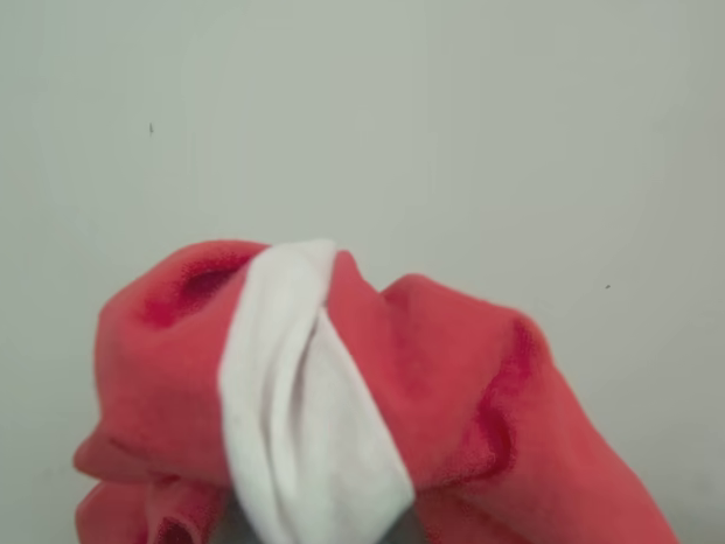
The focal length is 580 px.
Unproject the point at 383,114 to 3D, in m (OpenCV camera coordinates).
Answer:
(0.018, -0.147, 0.580)

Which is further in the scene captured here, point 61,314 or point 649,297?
point 649,297

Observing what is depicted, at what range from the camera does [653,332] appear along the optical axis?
0.71 meters

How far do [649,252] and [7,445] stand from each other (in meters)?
0.75

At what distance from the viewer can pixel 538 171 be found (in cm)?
62.6

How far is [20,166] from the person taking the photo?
516 mm

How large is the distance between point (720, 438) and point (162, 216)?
78.6 cm

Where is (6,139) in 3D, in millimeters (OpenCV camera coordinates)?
(-316, -118, 509)

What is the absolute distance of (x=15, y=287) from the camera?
537mm

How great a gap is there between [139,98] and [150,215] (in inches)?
4.02

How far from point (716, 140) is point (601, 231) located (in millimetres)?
153

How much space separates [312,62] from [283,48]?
2.8 centimetres

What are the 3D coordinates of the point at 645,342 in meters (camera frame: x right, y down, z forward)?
(0.348, 0.088, 0.714)

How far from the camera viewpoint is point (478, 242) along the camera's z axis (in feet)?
2.08

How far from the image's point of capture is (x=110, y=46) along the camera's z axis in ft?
1.68

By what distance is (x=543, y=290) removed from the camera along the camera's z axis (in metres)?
0.67

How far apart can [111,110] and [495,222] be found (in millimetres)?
391

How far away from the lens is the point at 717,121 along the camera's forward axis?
25.85 inches

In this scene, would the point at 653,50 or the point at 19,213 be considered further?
the point at 653,50

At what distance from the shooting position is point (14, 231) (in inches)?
20.74
